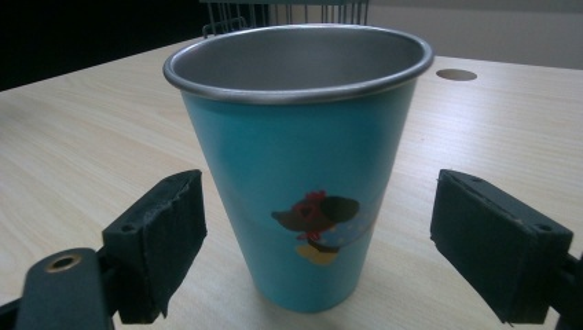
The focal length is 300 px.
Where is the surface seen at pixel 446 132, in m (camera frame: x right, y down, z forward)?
(0.141, -0.029, 0.271)

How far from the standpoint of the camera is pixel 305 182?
0.092 meters

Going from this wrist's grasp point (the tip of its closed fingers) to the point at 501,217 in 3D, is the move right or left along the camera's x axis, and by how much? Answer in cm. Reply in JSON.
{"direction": "right", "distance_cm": 4.0}

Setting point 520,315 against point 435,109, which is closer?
point 520,315

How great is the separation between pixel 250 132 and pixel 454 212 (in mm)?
62

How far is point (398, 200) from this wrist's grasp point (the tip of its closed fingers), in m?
0.112

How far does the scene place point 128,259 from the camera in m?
0.063

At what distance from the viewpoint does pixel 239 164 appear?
0.305 feet

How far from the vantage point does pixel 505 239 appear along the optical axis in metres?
0.068

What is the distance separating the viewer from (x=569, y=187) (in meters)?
0.202

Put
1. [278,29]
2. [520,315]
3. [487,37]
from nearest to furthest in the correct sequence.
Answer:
[520,315], [278,29], [487,37]

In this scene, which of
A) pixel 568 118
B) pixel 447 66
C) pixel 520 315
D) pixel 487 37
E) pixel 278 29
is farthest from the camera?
pixel 487 37

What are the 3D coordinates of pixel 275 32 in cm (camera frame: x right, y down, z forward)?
(-0.7, -6.3, 14.3)

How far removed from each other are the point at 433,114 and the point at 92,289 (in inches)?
12.41

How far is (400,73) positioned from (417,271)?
0.117 meters

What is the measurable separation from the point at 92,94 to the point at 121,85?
0.129 ft

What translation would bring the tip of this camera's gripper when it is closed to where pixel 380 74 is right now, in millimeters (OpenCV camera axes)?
(28, -44, 12)

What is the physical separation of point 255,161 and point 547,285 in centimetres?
7.6

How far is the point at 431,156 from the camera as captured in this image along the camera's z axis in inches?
9.54

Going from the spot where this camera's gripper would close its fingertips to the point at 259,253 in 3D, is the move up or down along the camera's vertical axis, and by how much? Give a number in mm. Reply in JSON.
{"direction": "down", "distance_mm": 30}

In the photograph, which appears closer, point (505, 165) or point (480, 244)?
point (480, 244)

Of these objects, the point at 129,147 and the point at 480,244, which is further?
the point at 129,147

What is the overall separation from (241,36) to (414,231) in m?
0.145

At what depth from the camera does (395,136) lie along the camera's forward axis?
0.100 meters

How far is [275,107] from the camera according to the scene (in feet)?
0.253

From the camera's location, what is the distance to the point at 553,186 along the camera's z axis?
0.672 feet

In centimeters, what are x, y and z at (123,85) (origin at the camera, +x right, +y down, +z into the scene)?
(-24.4, -11.5, 43.2)
